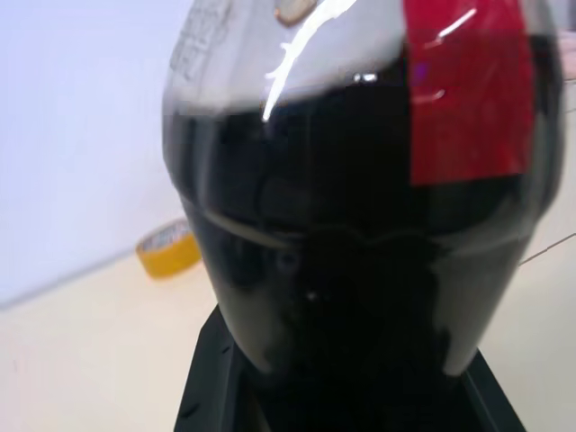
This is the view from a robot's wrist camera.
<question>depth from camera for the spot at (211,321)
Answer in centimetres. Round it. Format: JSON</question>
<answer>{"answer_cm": 7}</answer>
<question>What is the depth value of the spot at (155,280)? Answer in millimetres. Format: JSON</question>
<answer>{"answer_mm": 444}</answer>
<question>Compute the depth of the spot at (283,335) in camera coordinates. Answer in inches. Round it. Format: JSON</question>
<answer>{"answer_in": 3}</answer>
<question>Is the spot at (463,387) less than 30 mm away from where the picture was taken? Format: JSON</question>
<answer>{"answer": false}</answer>
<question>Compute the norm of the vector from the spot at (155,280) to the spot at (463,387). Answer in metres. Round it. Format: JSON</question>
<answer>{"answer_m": 0.43}</answer>
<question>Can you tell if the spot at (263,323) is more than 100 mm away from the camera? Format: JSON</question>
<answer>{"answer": false}</answer>
